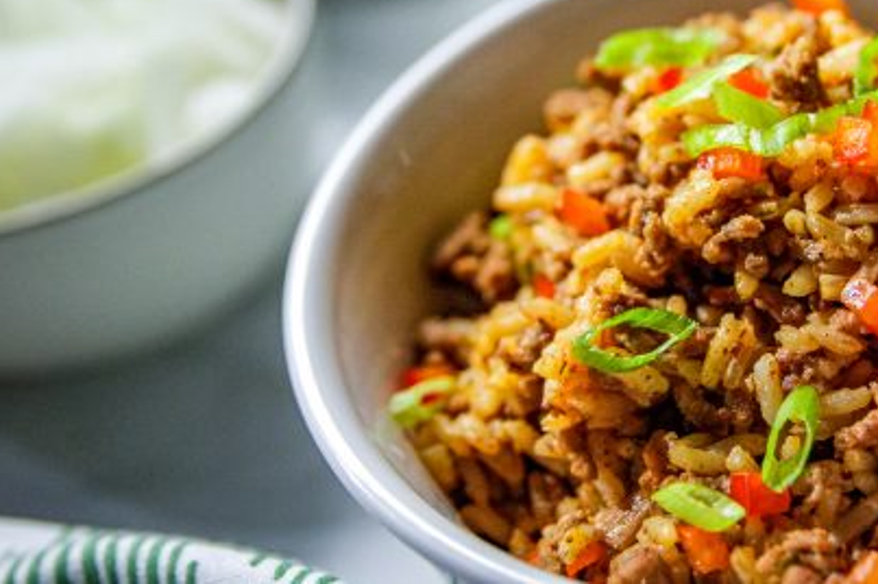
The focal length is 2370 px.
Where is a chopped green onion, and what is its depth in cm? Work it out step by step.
Pixel: (759, 136)
Endpoints: (685, 144), (850, 110)
Size in pixels = √((850 - 685)² + (144 - 110)²) = 168 px
Actual size ≈ 2.3 cm
Distance = focal length · actual size / size in pixels = 2370 · 2.3 / 168 = 32.4 cm
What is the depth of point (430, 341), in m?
0.356
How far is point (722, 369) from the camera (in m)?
0.315
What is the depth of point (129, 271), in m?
0.415
